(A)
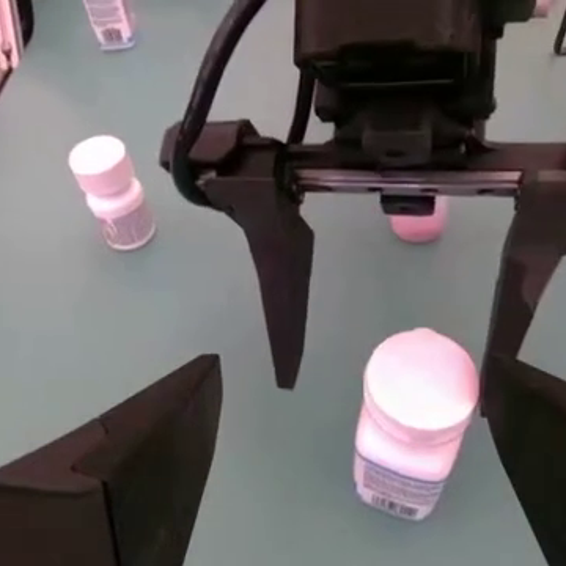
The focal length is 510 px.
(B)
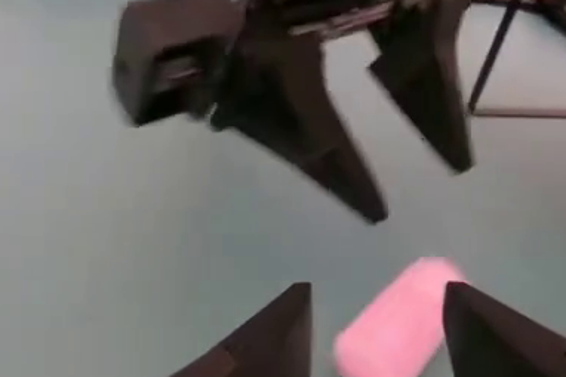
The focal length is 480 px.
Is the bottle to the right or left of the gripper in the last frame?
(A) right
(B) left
A
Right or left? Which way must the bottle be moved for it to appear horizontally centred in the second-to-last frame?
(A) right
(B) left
B
